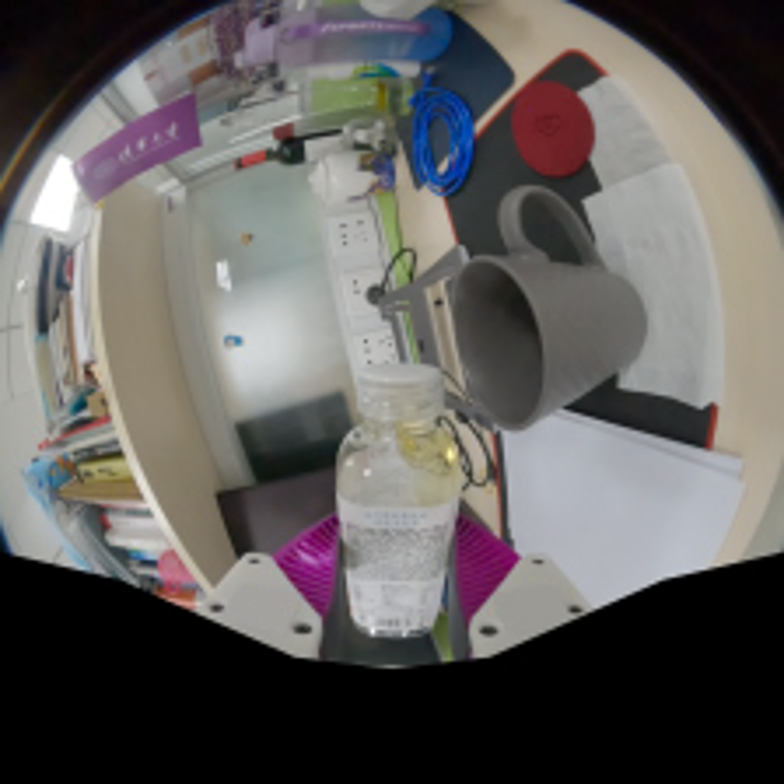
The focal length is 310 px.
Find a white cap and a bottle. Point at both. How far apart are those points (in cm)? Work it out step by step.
White cap: at (386, 393), depth ≈ 10.2 cm
Bottle: at (397, 474), depth ≈ 10.2 cm
Difference across the image ≈ 2.8 cm
Depth difference = 10.2 - 10.2 = 0.0 cm
Straight-line distance = sqrt(difference across the image^2 + depth difference^2) = sqrt(2.8^2 + 0.0^2) = 2.8 cm
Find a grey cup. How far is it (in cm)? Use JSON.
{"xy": [533, 337], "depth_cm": 18.0}
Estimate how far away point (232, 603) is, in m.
0.062
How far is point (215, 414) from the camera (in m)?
0.517
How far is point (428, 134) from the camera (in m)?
0.290
